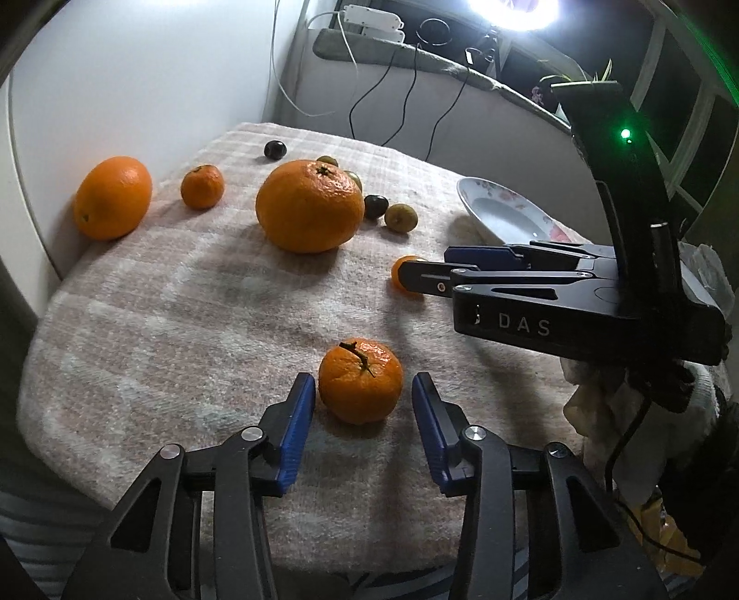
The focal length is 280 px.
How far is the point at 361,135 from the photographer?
0.574 meters

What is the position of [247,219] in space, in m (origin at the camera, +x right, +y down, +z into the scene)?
(-0.091, -0.069, 0.202)

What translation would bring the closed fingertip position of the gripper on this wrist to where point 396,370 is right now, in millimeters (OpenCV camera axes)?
(14, -8, -12)

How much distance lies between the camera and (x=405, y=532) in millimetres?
96

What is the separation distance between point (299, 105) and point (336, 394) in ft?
2.246

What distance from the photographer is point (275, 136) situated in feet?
1.069

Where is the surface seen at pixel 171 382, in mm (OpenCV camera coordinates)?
(-94, 37, 112)

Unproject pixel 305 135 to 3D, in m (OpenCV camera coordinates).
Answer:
(-0.083, -0.248, 0.348)

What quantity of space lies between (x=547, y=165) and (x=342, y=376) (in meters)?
0.798

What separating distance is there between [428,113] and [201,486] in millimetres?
706

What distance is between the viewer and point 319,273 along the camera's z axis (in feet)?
0.598

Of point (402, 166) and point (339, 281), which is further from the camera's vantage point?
point (402, 166)

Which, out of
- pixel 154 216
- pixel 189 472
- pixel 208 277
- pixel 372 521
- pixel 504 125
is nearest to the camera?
pixel 189 472

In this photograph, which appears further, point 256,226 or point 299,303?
point 256,226

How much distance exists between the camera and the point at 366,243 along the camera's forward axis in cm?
21.9

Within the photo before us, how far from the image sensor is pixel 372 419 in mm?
117

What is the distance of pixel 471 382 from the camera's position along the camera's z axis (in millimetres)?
155

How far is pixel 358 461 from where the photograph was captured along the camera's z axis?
11.5cm

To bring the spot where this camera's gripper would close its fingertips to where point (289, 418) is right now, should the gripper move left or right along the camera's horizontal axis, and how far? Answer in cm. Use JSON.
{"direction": "left", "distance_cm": 2.4}

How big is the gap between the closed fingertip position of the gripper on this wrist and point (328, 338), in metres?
0.034

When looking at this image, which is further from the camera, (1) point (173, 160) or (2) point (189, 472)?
(1) point (173, 160)

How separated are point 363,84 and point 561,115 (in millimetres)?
578

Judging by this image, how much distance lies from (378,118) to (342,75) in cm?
13.7

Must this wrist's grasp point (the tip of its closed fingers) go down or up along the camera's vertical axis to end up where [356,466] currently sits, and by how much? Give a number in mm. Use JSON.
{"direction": "down", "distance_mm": 37}

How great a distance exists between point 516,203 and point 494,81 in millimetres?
419

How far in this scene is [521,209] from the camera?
1.032 ft

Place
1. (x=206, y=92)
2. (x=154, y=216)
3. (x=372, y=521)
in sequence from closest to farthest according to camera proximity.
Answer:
(x=372, y=521), (x=154, y=216), (x=206, y=92)
